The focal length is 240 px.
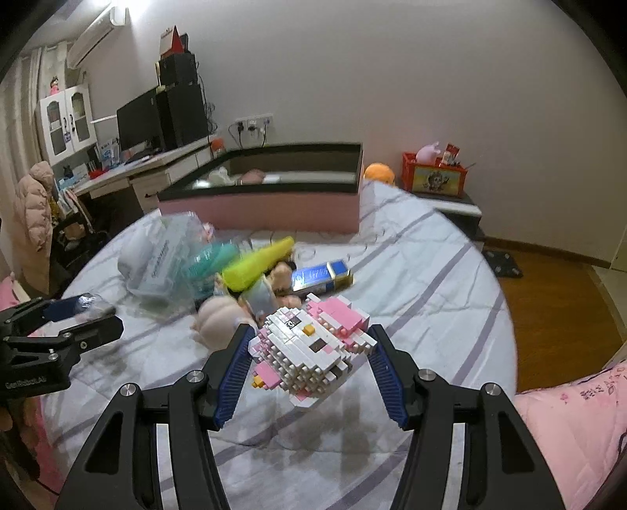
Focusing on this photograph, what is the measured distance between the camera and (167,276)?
7.03 inches

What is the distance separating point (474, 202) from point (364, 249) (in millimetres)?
1441

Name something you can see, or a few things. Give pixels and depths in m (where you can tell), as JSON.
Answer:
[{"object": "clear wrap", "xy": [90, 303]}, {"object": "blue packet", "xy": [321, 274], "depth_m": 0.192}]

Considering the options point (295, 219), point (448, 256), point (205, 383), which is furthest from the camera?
point (295, 219)

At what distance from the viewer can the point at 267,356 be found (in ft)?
0.324

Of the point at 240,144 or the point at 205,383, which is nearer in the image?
the point at 205,383

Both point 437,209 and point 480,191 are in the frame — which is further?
point 480,191

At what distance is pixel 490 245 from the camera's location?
4.345 feet

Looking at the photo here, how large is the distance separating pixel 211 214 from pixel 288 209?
0.343ft

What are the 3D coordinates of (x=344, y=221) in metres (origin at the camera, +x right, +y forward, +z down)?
(0.038, 0.252, -0.050)

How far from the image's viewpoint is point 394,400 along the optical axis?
0.236ft

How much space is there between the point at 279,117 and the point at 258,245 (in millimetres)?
1240

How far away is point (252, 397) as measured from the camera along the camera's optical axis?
5.03 inches

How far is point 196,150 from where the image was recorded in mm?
1107

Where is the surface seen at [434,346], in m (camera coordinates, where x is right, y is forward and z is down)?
(0.084, 0.140, 0.052)

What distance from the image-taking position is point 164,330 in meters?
0.172

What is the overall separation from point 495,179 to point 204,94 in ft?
6.136

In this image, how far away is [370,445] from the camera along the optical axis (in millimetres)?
99
